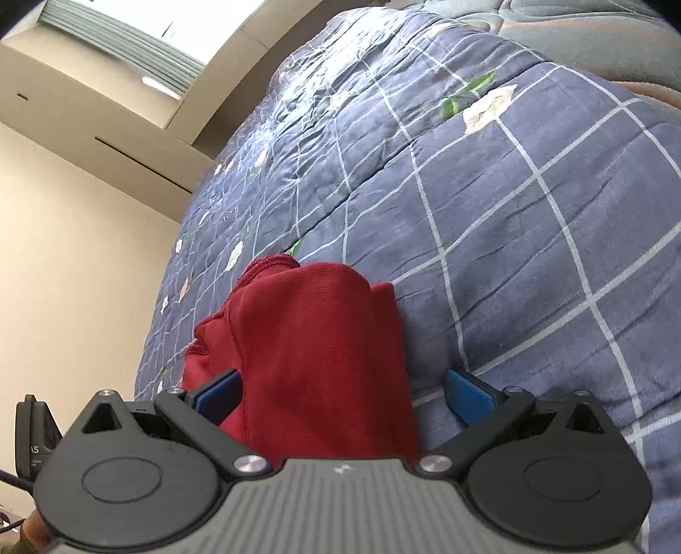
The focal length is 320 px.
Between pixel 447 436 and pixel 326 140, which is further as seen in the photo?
pixel 326 140

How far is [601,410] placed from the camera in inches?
2.50

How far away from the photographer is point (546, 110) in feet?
0.42

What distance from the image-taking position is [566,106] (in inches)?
4.58

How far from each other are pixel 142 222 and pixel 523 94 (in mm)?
2033

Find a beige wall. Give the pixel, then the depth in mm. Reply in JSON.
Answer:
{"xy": [76, 264], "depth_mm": 1177}

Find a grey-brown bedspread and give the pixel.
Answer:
(596, 30)

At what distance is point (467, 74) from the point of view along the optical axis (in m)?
0.20

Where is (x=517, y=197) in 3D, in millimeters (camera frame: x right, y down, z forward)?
(84, -48, 131)

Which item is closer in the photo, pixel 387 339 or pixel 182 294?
pixel 387 339

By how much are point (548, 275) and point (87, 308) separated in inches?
66.96

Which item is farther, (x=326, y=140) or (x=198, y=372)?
(x=326, y=140)

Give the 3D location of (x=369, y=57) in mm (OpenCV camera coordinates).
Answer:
(36, -350, 362)

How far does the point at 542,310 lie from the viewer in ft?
0.35

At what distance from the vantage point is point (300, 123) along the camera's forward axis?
0.43m

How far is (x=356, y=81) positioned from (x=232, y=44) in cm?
124.4

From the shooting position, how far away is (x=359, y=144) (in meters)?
0.27

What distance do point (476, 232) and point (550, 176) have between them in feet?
0.16

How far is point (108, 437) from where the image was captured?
2.10 inches
